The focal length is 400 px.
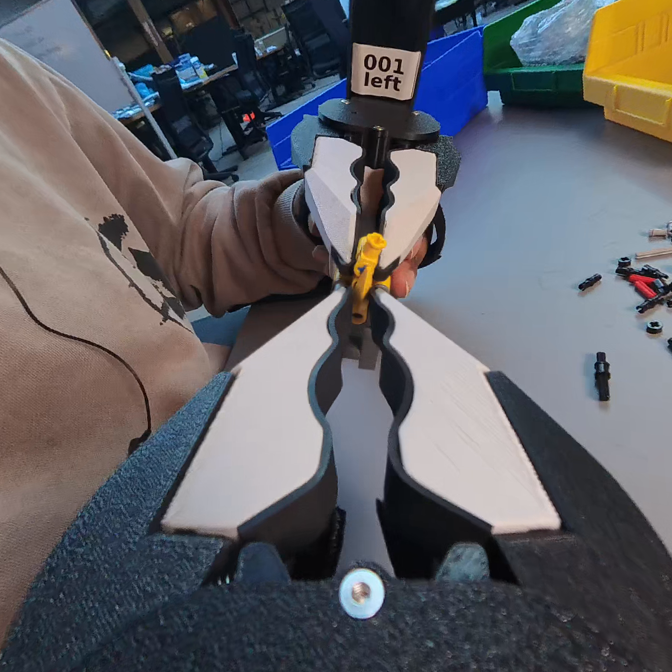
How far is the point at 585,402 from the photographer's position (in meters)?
0.197

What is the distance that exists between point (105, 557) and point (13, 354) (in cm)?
18.3

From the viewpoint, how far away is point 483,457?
0.239 ft

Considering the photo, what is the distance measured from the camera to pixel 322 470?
7.2 centimetres

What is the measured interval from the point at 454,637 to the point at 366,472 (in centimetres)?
17.8

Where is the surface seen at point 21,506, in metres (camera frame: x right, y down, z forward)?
(-0.135, 0.074, 0.189)

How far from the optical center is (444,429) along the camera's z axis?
79 millimetres

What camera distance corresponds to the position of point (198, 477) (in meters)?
0.073

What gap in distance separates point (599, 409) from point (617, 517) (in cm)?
15.7

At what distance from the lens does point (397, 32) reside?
0.709ft

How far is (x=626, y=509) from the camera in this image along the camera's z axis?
6.2 centimetres

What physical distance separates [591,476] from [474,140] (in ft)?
1.836

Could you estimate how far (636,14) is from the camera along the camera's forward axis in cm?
36.9

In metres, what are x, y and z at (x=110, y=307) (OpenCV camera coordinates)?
(-0.136, -0.017, 0.261)

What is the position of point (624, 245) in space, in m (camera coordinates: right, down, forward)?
(0.206, -0.064, 0.267)

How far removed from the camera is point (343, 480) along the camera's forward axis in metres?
0.223
